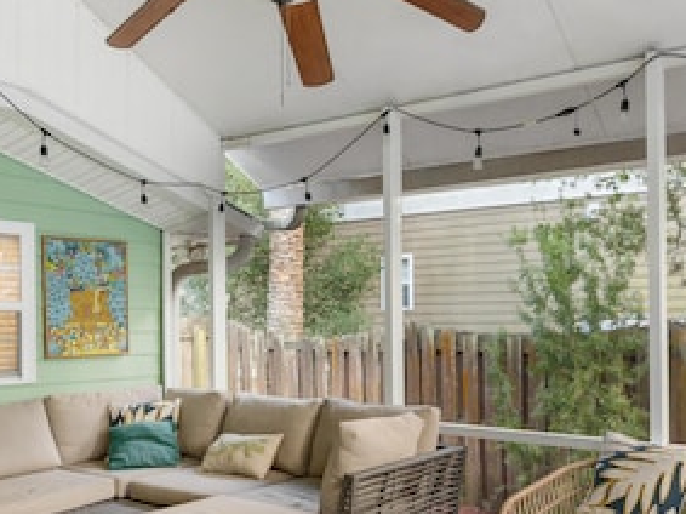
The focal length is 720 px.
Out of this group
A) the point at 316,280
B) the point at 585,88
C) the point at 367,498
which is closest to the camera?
the point at 367,498

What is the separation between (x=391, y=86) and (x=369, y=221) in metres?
2.86

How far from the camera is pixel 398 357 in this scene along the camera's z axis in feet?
14.7

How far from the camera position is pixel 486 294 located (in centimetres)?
497

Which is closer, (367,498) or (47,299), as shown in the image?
(367,498)

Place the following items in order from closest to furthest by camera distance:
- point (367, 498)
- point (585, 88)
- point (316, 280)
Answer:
1. point (367, 498)
2. point (585, 88)
3. point (316, 280)

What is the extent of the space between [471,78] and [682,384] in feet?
7.14

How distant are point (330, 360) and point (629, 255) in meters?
2.31

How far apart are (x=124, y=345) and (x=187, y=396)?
0.73 meters

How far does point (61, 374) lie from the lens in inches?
200

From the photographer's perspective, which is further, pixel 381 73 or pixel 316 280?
pixel 316 280

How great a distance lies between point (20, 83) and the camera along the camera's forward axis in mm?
4462

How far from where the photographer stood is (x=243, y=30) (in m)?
4.59

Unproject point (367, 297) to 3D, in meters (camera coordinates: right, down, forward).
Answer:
(0.26, 0.41, 7.00)

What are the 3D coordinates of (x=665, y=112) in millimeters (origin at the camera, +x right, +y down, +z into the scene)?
(1738, -766, 3803)

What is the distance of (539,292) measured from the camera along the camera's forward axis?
468 cm

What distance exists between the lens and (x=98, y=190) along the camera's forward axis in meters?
5.39

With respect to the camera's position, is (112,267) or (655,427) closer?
(655,427)

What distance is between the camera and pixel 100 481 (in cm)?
414

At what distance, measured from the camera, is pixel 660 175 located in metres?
3.50

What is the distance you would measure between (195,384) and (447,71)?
344cm

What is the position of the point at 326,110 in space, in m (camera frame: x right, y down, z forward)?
(-0.09, -0.96, 4.99)

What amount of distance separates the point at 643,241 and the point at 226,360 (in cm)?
327
